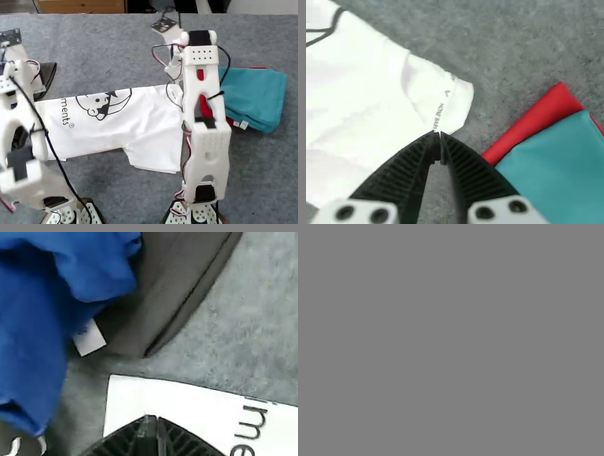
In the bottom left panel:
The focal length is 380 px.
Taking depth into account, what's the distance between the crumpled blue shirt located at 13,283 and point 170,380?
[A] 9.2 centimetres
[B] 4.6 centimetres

A

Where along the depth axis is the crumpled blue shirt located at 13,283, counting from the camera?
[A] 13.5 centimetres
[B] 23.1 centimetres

A

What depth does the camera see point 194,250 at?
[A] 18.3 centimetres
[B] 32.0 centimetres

A

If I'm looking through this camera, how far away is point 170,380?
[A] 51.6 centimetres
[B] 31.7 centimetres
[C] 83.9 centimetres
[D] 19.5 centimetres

D

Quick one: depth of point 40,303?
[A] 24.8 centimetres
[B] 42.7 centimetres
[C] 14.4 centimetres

C

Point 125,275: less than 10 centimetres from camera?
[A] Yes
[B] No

B

